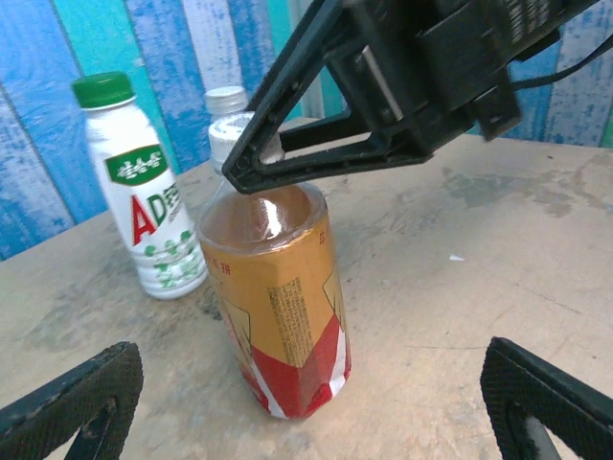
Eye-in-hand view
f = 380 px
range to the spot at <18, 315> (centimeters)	37.0
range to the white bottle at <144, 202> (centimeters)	30.4
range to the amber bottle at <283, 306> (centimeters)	18.5
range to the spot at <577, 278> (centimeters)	32.3
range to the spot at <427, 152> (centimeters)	14.0
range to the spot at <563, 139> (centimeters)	60.8
